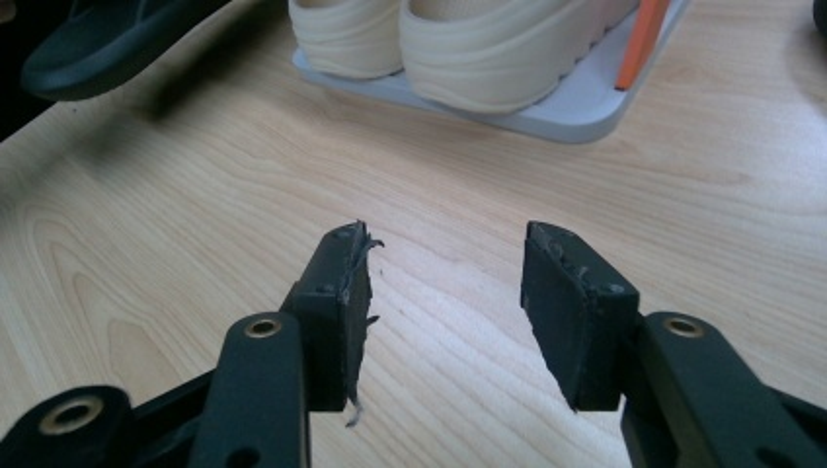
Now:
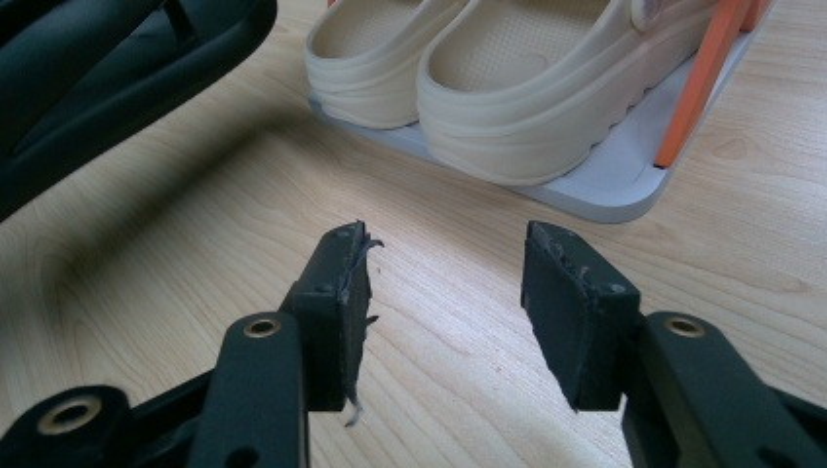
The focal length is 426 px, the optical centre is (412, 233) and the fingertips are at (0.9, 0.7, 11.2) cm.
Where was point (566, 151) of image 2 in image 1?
[537, 78]
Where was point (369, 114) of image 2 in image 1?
[354, 63]
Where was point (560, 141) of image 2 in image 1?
[531, 67]
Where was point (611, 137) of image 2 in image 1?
[577, 71]
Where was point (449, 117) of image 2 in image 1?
[429, 48]
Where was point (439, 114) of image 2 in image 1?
[420, 46]
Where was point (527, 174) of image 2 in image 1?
[502, 100]
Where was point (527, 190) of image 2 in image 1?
[503, 119]
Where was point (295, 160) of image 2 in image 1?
[283, 117]
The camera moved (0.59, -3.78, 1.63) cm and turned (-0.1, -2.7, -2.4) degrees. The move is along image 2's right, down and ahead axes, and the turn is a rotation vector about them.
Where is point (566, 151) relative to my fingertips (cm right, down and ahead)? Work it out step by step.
Same point in image 1: (537, 78)
Lens distortion: small
Corrected for the turn = (537, 78) rotated by (0.1, 2.7, 2.4) degrees = (566, 81)
Disparity in y = 81 - 151 = -70 px
Pixels from centre = 81 - 233 = -152 px
Depth = (focal length * move down - pixels from centre * move ahead) / disparity = (426 * (-3.78) - (-152) * 1.63) / (-70) = (-1610.28 - (-247.76)) / (-70) = -1362.52 / (-70) = 19.5 cm
Right of the camera = (x - centre x) * depth / focal length = (566 - 412) * 19.5 / 426 = 7.0 cm
Down from the camera = (y - centre y) * depth / focal length = (151 - 233) * 19.5 / 426 = -3.8 cm
Offset = (right, down, depth) - fingertips = (7.0, -3.8, 19.5) - (0.9, 0.7, 11.2) = (6.1, -4.5, 8.3) cm
Between the fingers? no
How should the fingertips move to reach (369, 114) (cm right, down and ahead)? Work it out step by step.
Same point in image 1: (354, 63)
Lens distortion: small
Corrected for the turn = (354, 63) rotated by (0.1, 2.7, 2.4) degrees = (381, 61)
Disparity in y = 61 - 114 = -53 px
Pixels from centre = 61 - 233 = -172 px
Depth = (focal length * move down - pixels from centre * move ahead) / disparity = (426 * (-3.78) - (-172) * 1.63) / (-53) = (-1610.28 - (-280.36)) / (-53) = -1329.92 / (-53) = 25.1 cm
Right of the camera = (x - centre x) * depth / focal length = (369 - 412) * 25.1 / 426 = -2.5 cm
Down from the camera = (y - centre y) * depth / focal length = (114 - 233) * 25.1 / 426 = -7.0 cm
Offset = (right, down, depth) - fingertips = (-2.5, -7.0, 25.1) - (0.9, 0.7, 11.2) = (-3.4, -7.7, 13.9) cm
Between the fingers? no
